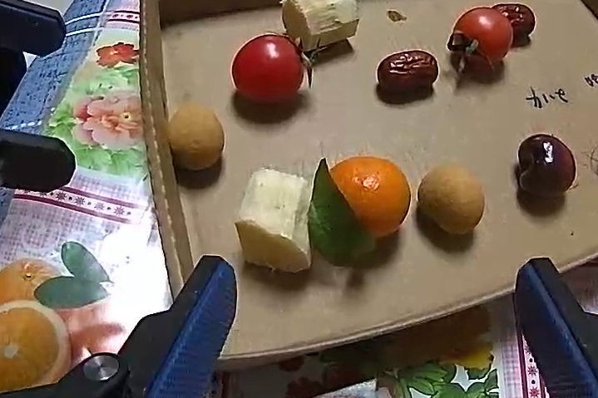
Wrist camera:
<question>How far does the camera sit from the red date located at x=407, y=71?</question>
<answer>Roughly 9.7 inches</answer>
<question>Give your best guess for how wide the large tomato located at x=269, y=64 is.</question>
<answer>Roughly 1.3 inches</answer>
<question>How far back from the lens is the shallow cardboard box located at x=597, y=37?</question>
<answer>Roughly 12.6 inches</answer>
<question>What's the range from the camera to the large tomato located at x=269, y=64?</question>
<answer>Roughly 8.8 inches</answer>
